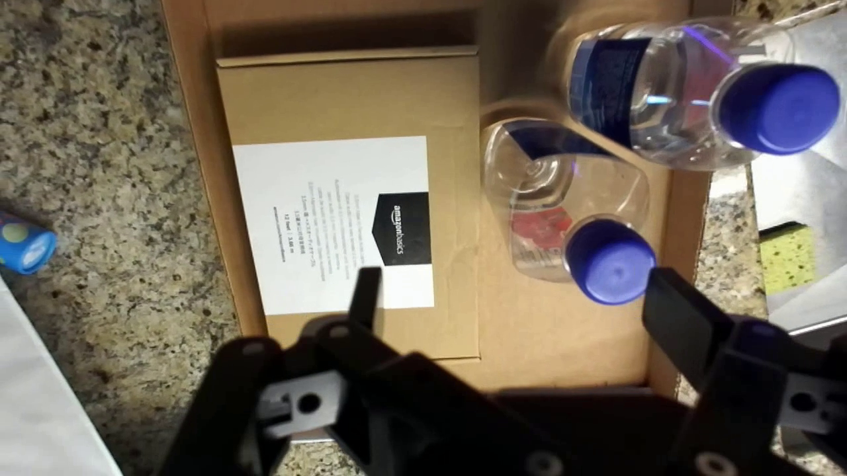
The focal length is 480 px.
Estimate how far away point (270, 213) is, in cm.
33.5
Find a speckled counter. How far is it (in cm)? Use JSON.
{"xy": [119, 166], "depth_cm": 35.2}
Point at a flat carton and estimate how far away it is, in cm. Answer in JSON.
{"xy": [355, 204], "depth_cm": 33.3}
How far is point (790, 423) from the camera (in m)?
0.116
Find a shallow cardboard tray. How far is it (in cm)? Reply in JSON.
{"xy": [575, 331], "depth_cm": 40.3}
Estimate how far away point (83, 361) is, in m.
0.414
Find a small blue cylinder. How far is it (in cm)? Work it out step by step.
Position in the image: (27, 244)
Edges: (10, 270), (31, 222)
Size in pixels = √((31 − 10)² + (270 − 222)²) = 52 px
Actual size ≈ 3.6 cm
Depth = focal length × actual size / size in pixels = 480 × 3.6 / 52 = 33.2 cm
